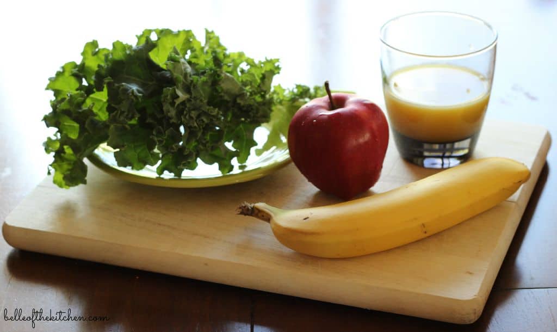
Which spans more at its longest, the wooden cutting board at (255, 250) or the glass of juice at (437, 84)?
the wooden cutting board

In the real world, how wide is the glass of juice at (437, 84)?
3.3 inches

what length is the kale leaf
8.2 inches

